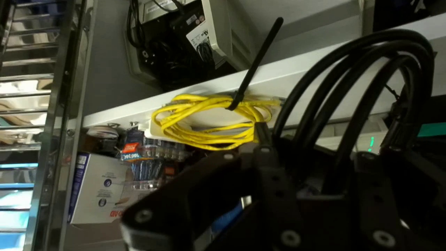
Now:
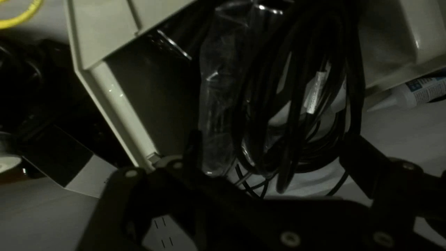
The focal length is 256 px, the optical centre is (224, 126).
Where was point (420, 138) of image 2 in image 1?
out of view
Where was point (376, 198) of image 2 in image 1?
on the gripper
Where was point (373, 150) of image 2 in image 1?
on the gripper
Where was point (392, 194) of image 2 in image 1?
on the gripper
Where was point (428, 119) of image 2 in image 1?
out of view
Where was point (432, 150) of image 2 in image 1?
out of view
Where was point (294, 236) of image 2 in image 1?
on the gripper
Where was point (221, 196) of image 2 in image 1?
on the gripper
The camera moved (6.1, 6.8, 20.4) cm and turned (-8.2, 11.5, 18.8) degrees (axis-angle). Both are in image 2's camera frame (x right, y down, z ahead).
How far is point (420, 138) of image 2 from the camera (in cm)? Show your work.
In image 1: out of view, so can't triangulate
Depth ≈ 36.4 cm
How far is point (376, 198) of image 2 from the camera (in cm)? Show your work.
In image 1: it moves with the camera, so can't triangulate
Depth ≈ 8.7 cm
